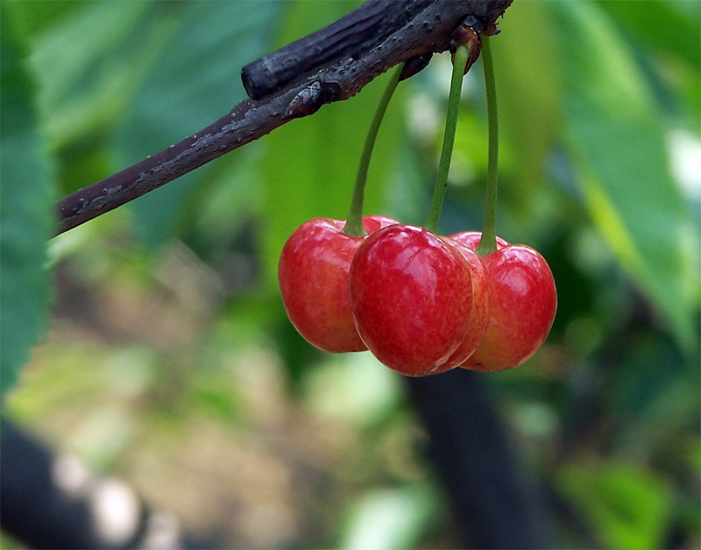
Q: depth from camera for the cherry cluster at (x=416, y=297)
Say it as you would aloud.
A: Seven inches
Q: How far from the camera would you say the cherry stem at (x=493, y=152) is? Say it as you would aloud.
A: Seven inches
Q: Give me the range from the camera to the red cherry at (x=411, y=299). Say it as you would aloud.
A: Seven inches
